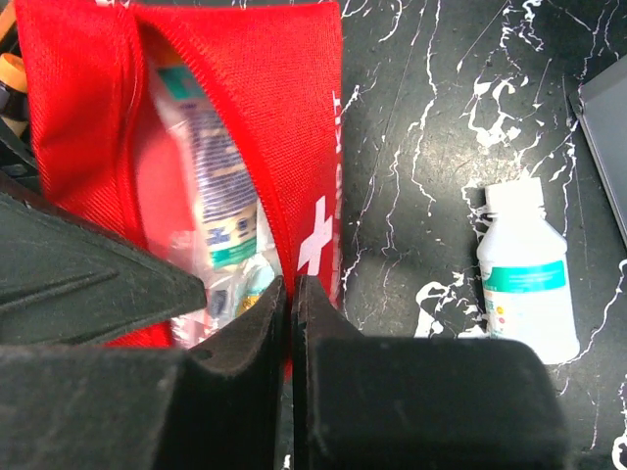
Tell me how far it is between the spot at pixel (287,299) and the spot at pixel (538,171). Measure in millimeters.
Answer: about 187 millimeters
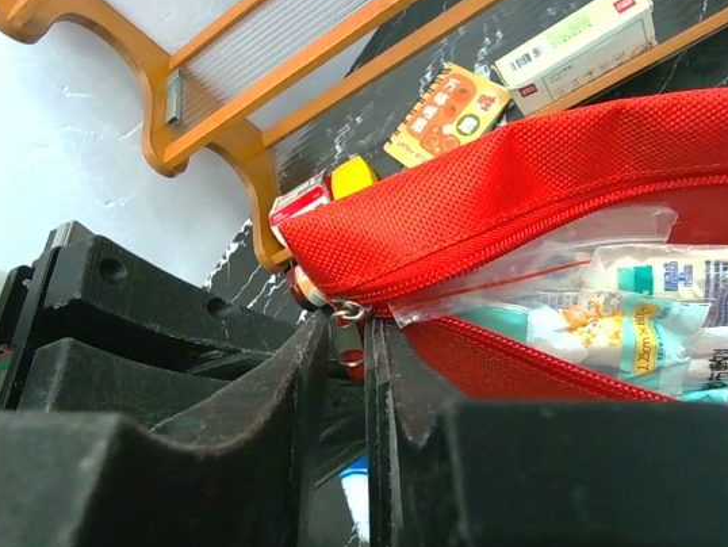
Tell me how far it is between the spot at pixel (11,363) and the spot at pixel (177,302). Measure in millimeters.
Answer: about 42 millimeters
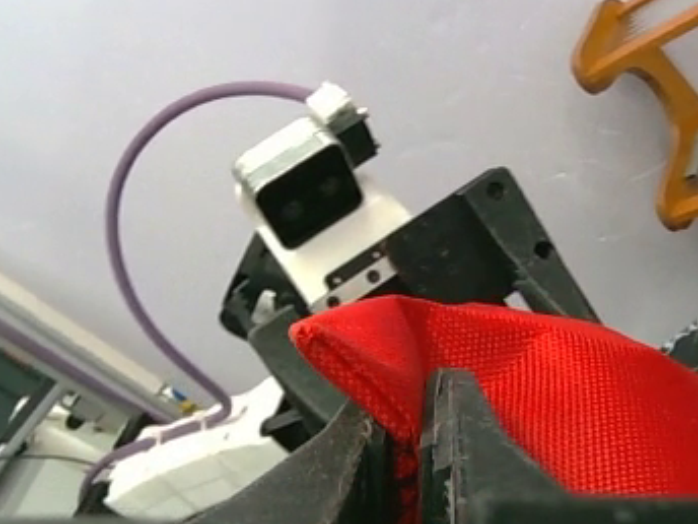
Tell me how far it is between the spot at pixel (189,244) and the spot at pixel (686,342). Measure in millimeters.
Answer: about 515 millimeters
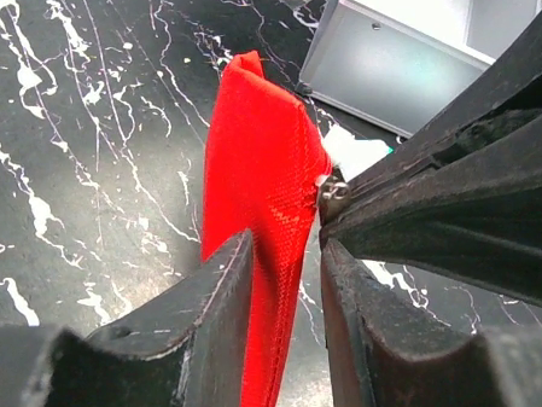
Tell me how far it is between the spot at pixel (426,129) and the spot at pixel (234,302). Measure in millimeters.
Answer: about 69 millimeters
